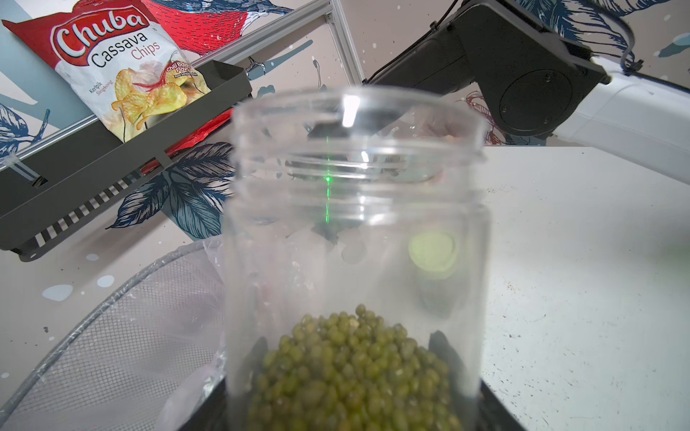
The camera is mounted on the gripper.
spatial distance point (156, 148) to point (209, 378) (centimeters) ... 35.6
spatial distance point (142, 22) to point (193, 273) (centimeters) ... 41.0
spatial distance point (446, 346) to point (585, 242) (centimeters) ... 26.8
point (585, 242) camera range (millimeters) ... 369
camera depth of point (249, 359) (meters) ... 0.081
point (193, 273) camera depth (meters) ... 0.280
